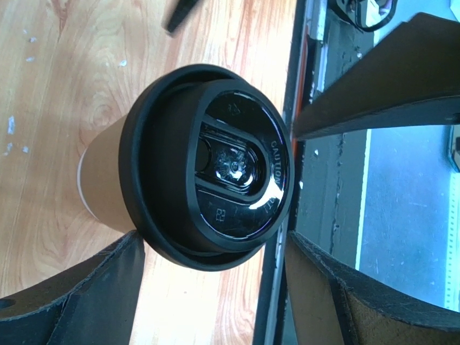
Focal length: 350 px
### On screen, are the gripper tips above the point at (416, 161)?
No.

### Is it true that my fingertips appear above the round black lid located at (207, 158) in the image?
No.

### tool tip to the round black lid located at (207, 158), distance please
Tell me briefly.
The distance separating the round black lid located at (207, 158) from the fingertips is 4 cm.

